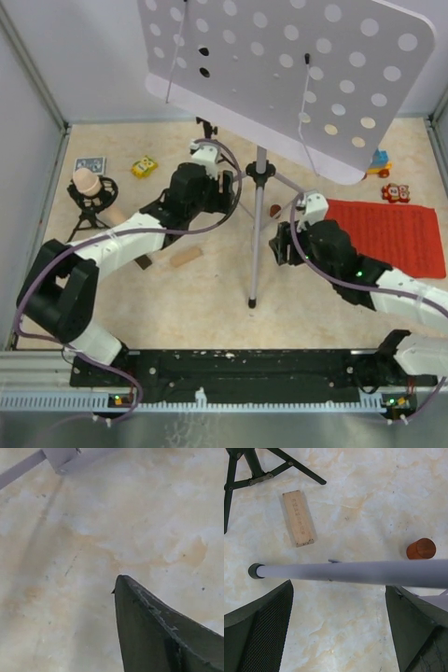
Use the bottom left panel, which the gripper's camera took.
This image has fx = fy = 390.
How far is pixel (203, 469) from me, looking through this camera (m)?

0.273 m

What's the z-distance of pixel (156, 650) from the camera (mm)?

96 mm

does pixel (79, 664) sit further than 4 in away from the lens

yes

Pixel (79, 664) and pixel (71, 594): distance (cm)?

4.6 cm

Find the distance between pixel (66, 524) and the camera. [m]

0.275 m

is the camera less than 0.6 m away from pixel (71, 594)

yes

